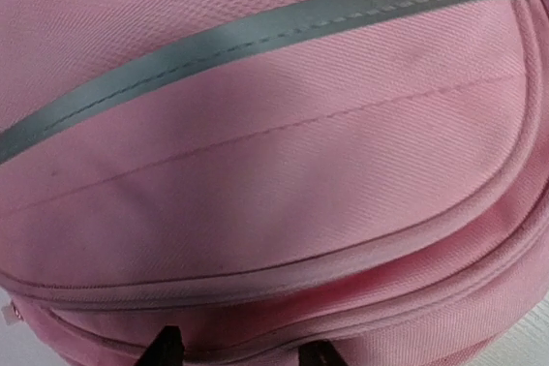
alignment move for the bag at x=267, y=150? Answer: Right: 1 cm and up: 5 cm.
alignment move for the grey strip at x=323, y=16? Answer: Right: 2 cm and up: 9 cm.
How far away along the pointing direction is the grey strip at x=323, y=16 from the gripper fingertips? Answer: 3 cm.
